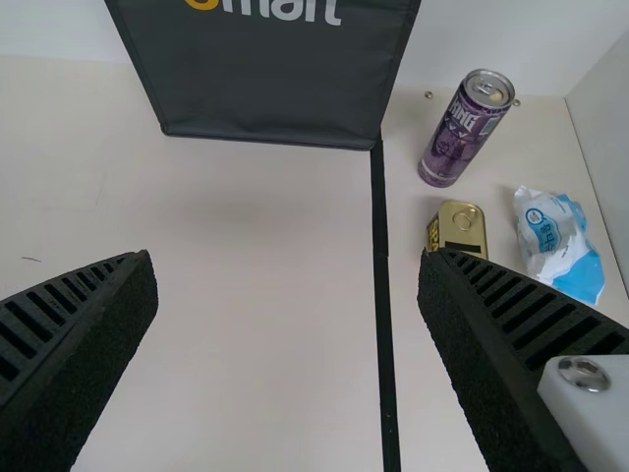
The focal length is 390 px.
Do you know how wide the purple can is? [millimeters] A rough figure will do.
54 millimeters.
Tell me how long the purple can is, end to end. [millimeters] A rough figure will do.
156 millimeters.
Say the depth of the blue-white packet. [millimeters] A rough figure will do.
422 millimeters.
